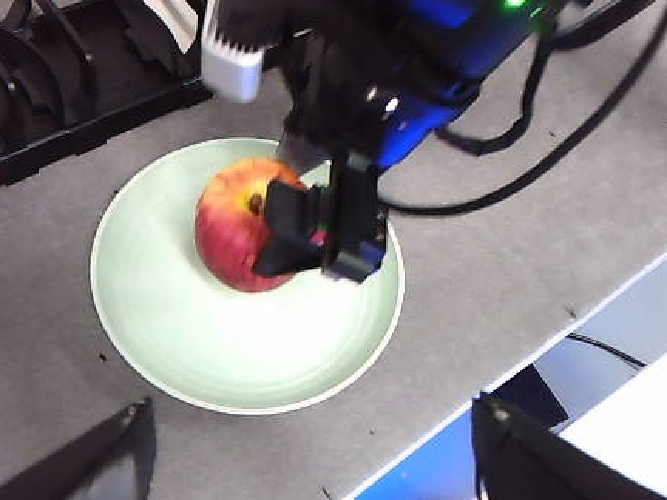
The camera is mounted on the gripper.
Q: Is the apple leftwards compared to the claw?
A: Yes.
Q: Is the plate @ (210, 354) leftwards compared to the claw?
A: Yes.
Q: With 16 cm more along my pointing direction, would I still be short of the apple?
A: Yes.
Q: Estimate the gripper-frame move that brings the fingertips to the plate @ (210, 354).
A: Left by 6.5 cm, down by 12.6 cm, forward by 27.7 cm.
